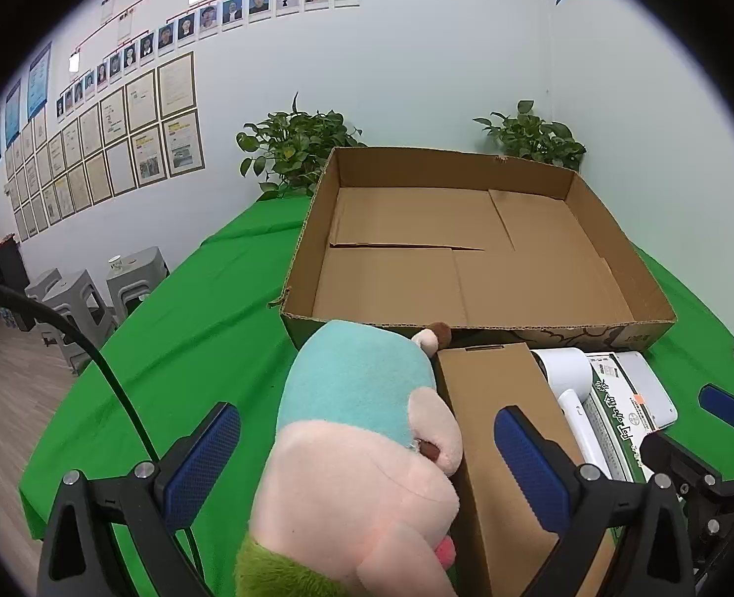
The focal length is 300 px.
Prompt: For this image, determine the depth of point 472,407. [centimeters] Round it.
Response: Roughly 17 cm

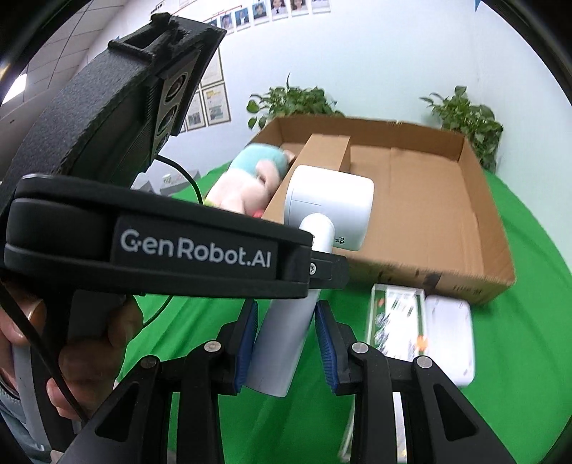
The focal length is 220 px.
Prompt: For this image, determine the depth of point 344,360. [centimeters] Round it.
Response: Roughly 7 cm

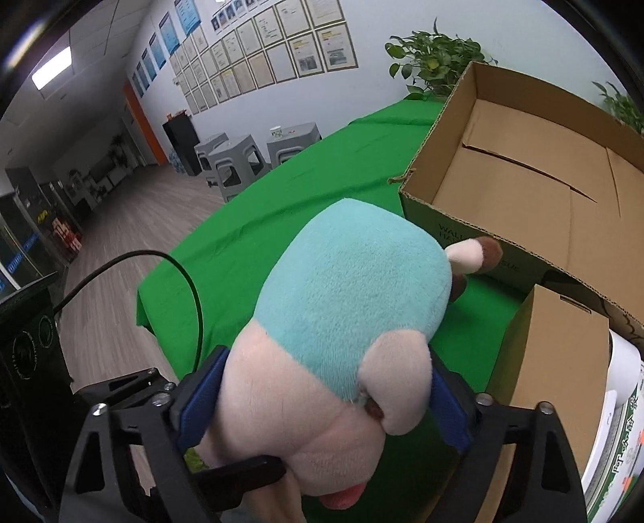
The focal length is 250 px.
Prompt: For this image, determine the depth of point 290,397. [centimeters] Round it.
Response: Roughly 7 cm

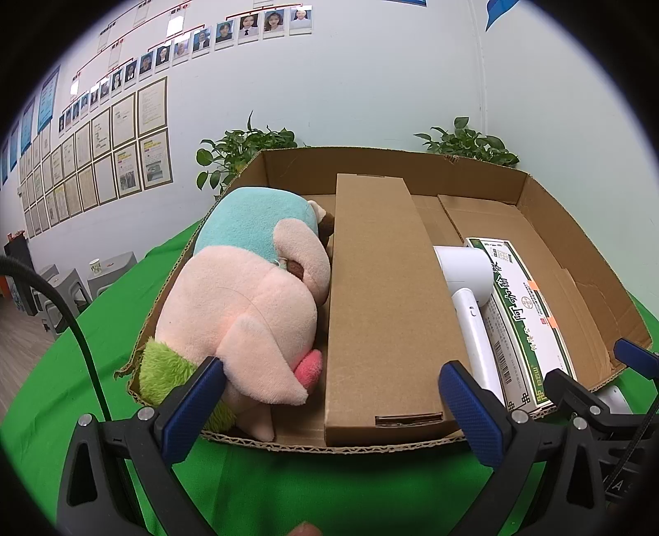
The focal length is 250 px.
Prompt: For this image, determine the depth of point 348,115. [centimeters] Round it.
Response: Roughly 102 cm

